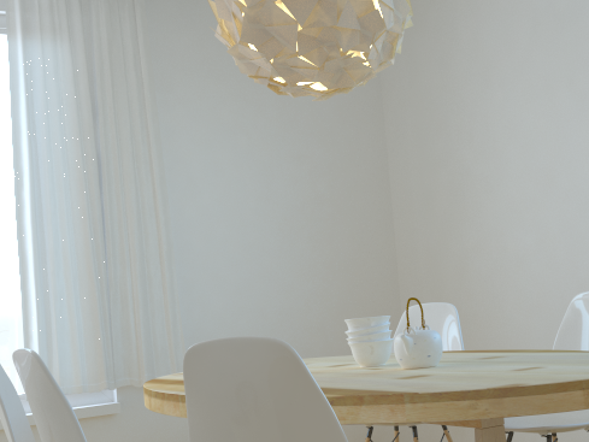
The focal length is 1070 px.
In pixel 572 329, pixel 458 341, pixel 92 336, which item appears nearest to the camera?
pixel 572 329

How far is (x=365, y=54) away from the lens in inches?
127

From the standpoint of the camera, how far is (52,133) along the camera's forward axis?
524 cm

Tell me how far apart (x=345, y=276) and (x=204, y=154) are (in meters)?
1.05

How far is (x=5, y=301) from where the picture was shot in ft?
17.2

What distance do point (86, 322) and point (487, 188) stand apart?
2081 mm

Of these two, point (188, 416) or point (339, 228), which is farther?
point (339, 228)

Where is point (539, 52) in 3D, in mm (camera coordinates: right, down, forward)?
(1162, -804, 4995)

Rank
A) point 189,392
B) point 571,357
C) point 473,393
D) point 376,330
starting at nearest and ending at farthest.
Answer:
point 189,392 < point 473,393 < point 571,357 < point 376,330

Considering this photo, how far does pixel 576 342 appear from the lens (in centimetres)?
383

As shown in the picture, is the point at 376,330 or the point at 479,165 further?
the point at 479,165

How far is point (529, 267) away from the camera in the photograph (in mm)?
5115

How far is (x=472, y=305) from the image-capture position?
553cm

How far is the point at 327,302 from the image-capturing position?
592 cm

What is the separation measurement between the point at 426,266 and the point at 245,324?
3.47 feet

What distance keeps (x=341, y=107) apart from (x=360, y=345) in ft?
9.52

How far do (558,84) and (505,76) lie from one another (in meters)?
0.40

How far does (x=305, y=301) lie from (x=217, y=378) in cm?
377

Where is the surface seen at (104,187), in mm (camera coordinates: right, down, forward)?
(-921, -164, 5328)

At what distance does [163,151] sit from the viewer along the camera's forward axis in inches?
219

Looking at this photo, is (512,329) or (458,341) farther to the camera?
(512,329)

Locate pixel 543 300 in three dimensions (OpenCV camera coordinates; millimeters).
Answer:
(1196, 382, 5030)

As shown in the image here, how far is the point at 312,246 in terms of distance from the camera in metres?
5.92
